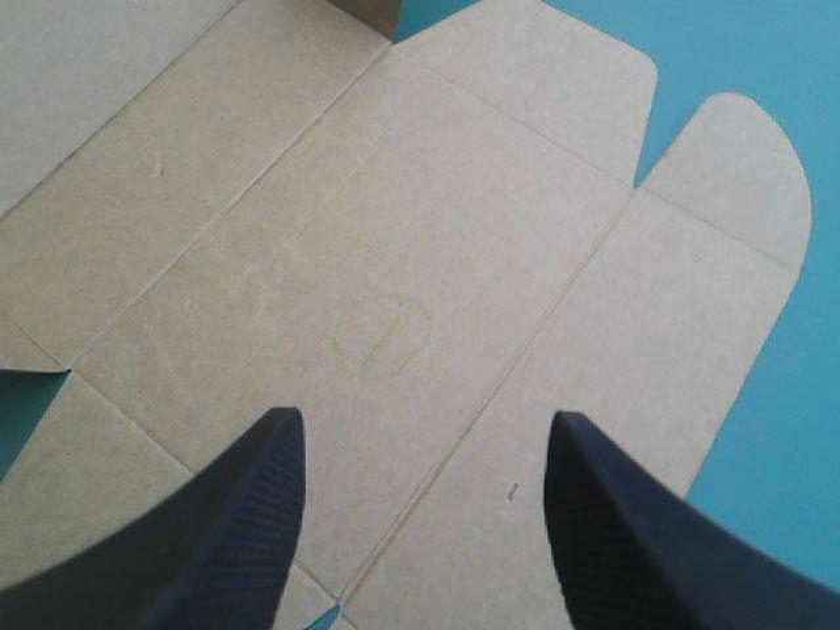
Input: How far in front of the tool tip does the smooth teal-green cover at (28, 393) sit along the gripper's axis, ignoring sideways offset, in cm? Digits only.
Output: 18.4
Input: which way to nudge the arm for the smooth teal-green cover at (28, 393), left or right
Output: left
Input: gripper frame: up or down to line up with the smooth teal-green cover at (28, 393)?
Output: down
